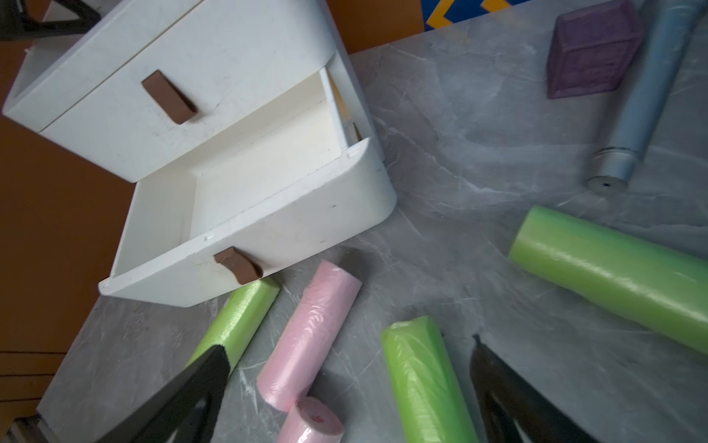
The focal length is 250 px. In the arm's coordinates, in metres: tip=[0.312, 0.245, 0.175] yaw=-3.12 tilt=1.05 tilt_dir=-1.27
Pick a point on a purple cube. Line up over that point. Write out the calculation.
Purple cube: pixel (590, 50)
Where the gripper would land: (413, 365)
Error right in the picture ≈ 0.195 m
Error up in the picture ≈ 0.241 m
Picture right, in the arm's axes = (cos(yaw), sin(yaw)) = (cos(-3.12), sin(-3.12)) = (-1.000, -0.022)
Picture up, in the arm's axes = (-sin(yaw), cos(yaw)) = (0.022, -1.000)
Move = error right × picture right + error up × picture up = 0.195 × (-1.000, -0.022) + 0.241 × (0.022, -1.000) = (-0.190, -0.245) m
New position = tip + move = (0.312, 0.245) + (-0.190, -0.245) = (0.122, 0.000) m
Length of the move = √((-0.190)² + (-0.245)²) = 0.310 m
Lined up before the move (within 0.02 m)? 0.310 ≥ 0.02, so no
